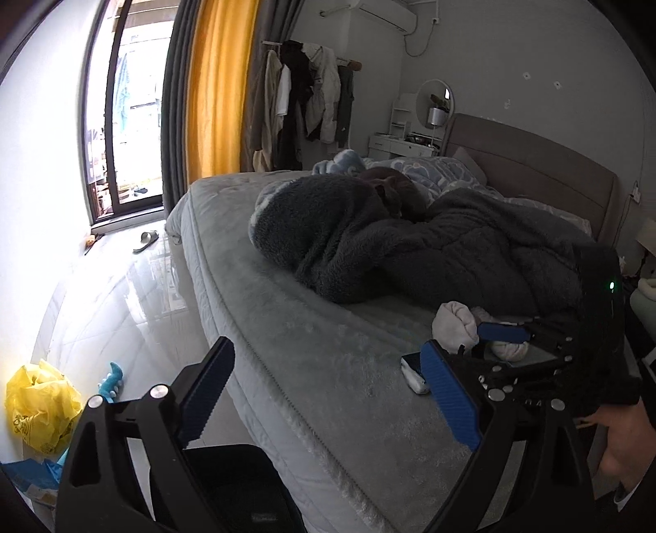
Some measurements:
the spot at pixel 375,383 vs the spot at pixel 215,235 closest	the spot at pixel 375,383
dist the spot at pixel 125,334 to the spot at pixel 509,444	110.6cm
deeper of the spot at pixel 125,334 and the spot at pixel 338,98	the spot at pixel 338,98
